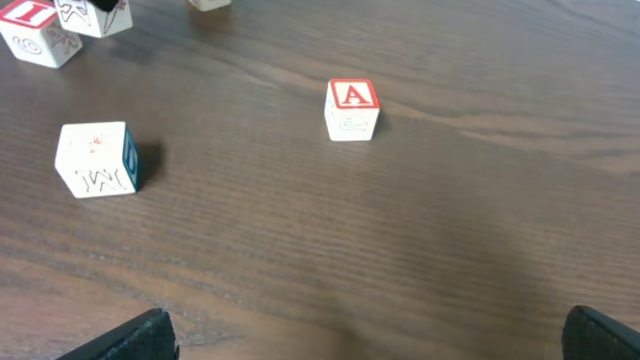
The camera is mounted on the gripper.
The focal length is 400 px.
If the wrist camera were aimed at the drawing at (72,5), which way should it pan to aim at the cube at (350,101), right or left?
right
If this image were mirrored top-to-bottom, would the block at (96,163) then be to the right or left of the cube at (350,101)?
left
Which direction, right or left, would you tug the drawing to get it farther from the middle of the image?
left
